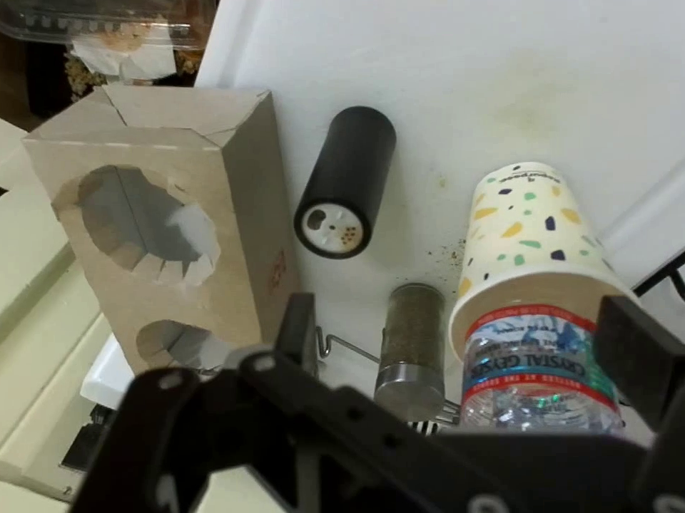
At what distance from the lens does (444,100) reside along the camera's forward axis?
0.956 ft

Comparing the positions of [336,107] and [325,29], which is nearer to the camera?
[325,29]

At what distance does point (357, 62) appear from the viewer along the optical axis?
0.29 m

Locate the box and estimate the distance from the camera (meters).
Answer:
(244, 234), 0.287 meters

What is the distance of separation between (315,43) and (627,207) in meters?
0.21

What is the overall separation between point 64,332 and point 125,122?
31.9cm

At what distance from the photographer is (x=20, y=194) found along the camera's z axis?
58.2 cm

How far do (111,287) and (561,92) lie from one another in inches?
11.25

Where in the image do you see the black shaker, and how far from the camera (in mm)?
(351,178), 250 mm

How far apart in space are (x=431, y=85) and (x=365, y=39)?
0.04 metres

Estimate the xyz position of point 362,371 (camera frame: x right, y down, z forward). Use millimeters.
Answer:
(17, 101, 459)

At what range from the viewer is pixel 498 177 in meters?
0.30

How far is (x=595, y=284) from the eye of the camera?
0.712 ft

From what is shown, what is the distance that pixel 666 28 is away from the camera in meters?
0.25

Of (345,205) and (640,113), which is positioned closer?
(345,205)

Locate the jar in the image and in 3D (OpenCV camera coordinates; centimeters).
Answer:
(412, 345), at (4.6, 5.8, 33.9)

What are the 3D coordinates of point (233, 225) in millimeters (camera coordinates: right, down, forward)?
(-57, -16, 277)

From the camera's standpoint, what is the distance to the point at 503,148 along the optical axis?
0.30 meters

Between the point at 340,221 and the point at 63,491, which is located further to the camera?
the point at 63,491

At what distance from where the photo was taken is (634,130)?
28.5cm
